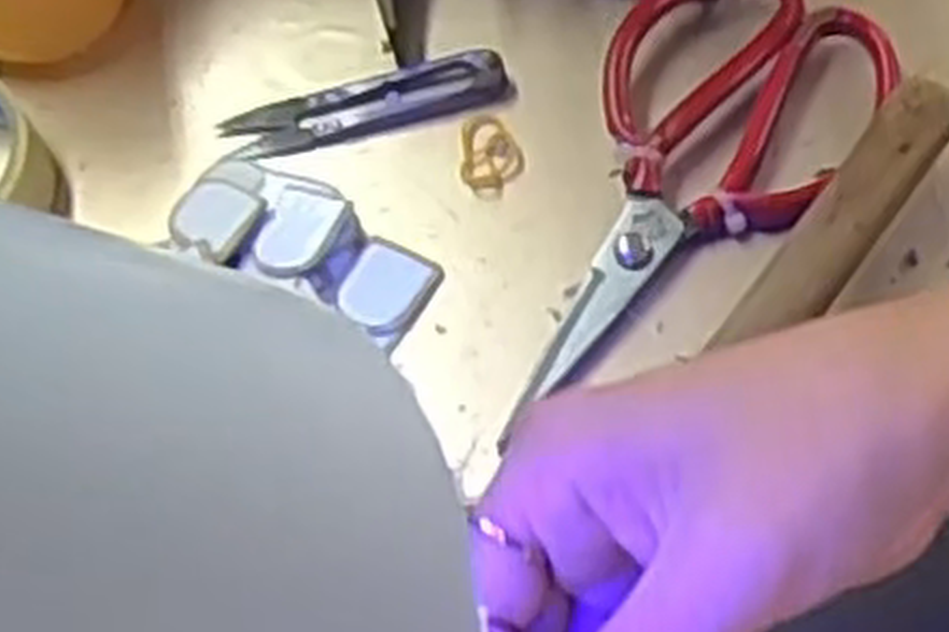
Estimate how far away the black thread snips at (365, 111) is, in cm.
49.9
